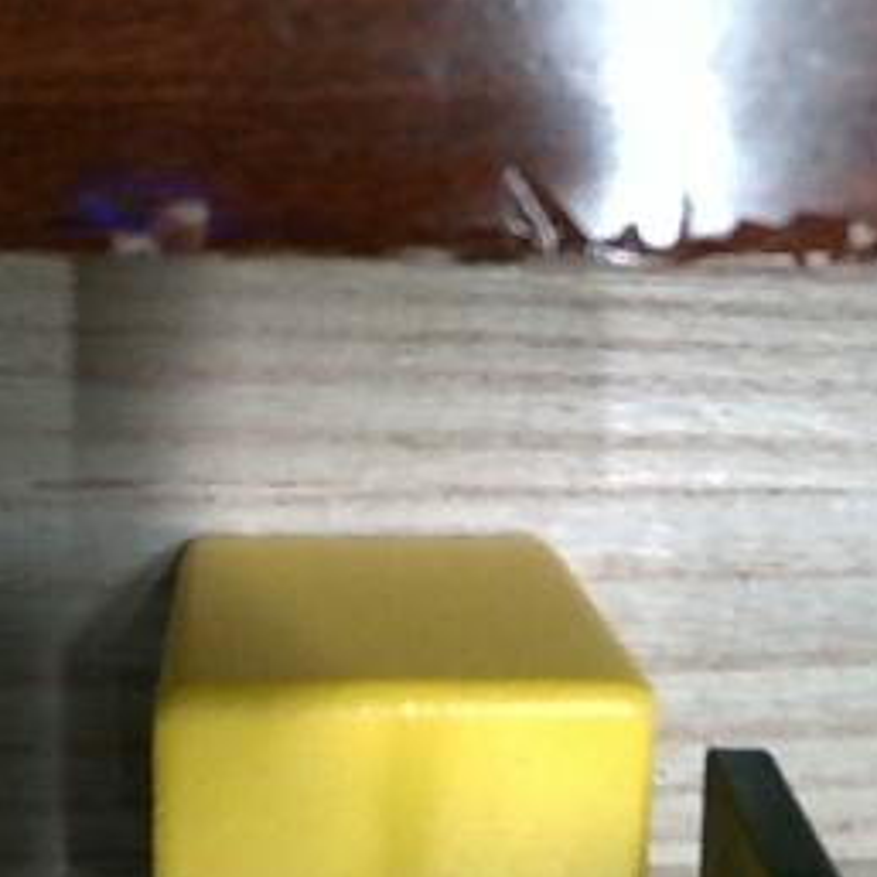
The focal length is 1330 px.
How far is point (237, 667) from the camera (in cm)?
13.1
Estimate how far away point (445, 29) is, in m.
0.079
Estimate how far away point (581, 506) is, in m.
0.176
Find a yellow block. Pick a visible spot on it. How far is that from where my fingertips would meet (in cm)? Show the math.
Where the fingertips would meet: at (327, 779), depth ≈ 16.4 cm
Yellow block: at (400, 721), depth ≈ 12.6 cm
Ahead = object depth - fingertip depth = 12.6 - 16.4 = -3.8 cm
Right of the fingertips ≈ 0.9 cm
Down from the fingertips ≈ -1.9 cm
Total distance = √(ahead² + right² + down²) = √((-3.8)² + 0.9² + (-1.9)²) = 4.3 cm
